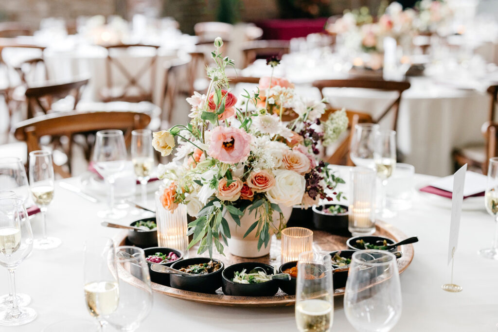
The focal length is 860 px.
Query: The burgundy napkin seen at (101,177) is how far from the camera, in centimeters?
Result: 218.1 cm
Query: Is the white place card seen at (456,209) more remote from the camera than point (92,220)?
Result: no
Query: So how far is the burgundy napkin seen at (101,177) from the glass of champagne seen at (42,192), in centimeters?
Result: 38.1 cm
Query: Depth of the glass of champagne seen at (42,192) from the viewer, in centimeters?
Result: 180.6 cm
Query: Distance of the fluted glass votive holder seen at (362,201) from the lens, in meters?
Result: 1.810 m
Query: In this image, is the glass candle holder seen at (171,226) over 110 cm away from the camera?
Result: yes
